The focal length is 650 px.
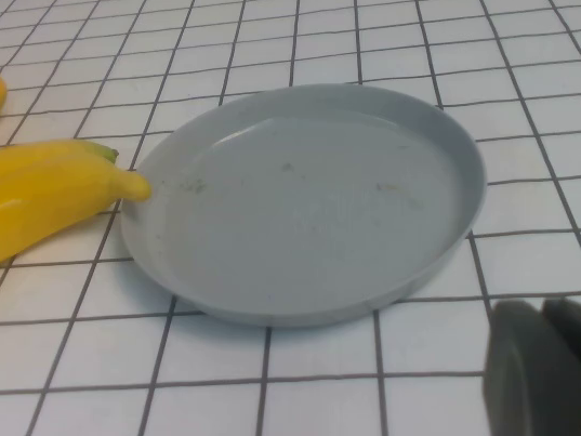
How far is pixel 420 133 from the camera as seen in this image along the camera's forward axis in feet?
1.25

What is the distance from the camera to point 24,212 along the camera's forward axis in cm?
34.4

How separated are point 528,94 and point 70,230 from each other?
28.7cm

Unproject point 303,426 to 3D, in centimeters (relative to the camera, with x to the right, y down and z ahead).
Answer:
(0.5, 8.3, 25.9)

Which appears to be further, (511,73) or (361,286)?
(511,73)

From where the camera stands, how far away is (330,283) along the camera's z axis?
12.17 inches

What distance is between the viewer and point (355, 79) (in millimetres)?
459

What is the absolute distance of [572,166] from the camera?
0.35m

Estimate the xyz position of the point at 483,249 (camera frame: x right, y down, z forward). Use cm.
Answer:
(9.3, 1.5, 31.7)

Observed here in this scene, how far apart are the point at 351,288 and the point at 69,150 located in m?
0.19

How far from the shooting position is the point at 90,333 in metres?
0.31

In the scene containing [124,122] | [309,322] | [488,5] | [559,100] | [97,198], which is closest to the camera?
[309,322]

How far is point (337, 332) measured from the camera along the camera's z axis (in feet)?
0.96

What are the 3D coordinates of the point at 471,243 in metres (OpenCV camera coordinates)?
(0.088, 0.013, 0.321)

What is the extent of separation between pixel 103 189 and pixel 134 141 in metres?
0.10

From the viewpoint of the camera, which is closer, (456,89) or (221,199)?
(221,199)

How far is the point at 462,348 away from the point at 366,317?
0.04 m

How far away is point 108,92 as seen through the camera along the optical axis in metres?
0.50

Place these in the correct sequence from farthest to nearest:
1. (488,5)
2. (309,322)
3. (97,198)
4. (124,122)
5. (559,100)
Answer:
(488,5), (124,122), (559,100), (97,198), (309,322)

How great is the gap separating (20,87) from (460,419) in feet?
1.41

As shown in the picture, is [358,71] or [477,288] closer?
[477,288]

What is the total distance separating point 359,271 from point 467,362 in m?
0.07

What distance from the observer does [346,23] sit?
52.8cm
